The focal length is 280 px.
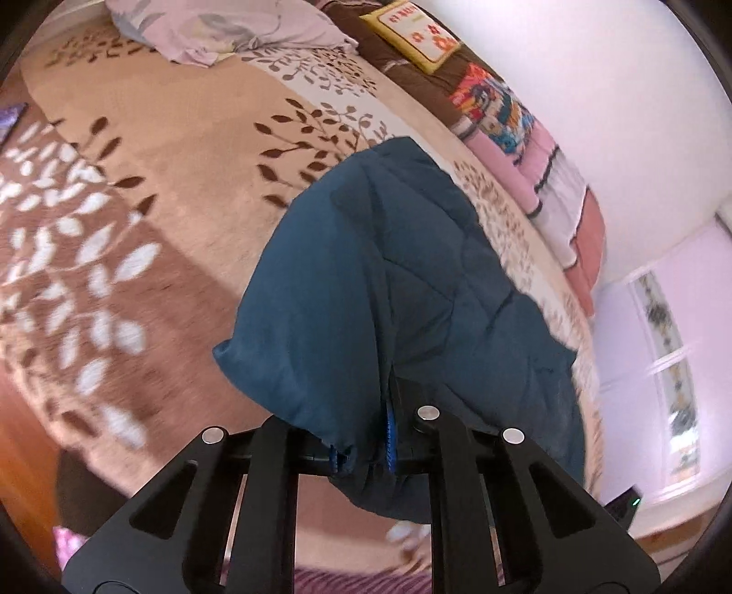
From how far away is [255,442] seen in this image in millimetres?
65

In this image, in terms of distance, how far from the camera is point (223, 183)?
0.698 ft

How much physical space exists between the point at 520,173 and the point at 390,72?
0.593 metres

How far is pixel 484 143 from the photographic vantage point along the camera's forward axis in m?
0.785

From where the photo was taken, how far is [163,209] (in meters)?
0.170

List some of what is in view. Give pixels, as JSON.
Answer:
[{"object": "lilac pillow", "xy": [219, 27]}, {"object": "dark teal quilted jacket", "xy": [366, 292]}]

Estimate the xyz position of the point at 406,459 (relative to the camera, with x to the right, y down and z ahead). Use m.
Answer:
(0.012, 0.045, 0.064)

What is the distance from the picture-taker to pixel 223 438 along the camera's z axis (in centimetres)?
6.4

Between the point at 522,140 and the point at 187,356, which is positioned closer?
the point at 187,356

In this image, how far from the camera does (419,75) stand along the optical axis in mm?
715

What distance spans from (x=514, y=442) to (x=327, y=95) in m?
0.523

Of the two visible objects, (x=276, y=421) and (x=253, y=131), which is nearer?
(x=276, y=421)

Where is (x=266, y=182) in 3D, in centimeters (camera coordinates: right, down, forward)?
(-9.2, -10.6, 24.3)

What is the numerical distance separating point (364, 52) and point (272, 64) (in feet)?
1.707

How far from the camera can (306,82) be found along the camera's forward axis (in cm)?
37.9

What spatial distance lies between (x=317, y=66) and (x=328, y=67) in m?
0.042

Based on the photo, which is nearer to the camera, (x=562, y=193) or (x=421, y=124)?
(x=421, y=124)

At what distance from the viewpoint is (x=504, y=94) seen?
2.638 feet
